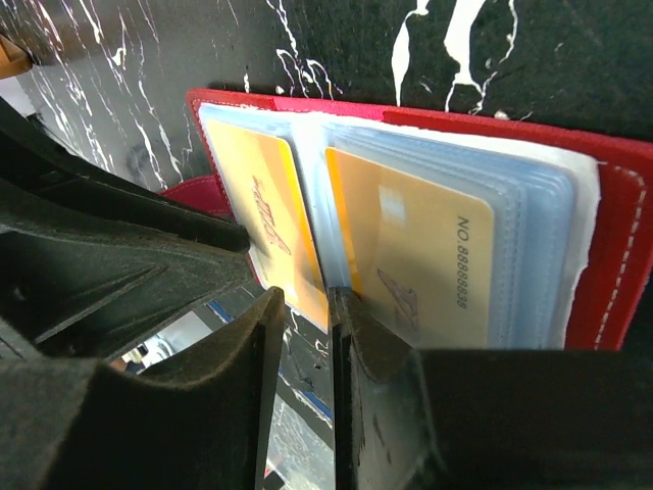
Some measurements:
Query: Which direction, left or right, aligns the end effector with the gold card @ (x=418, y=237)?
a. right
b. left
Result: a
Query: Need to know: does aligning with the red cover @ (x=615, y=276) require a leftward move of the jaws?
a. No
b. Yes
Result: a
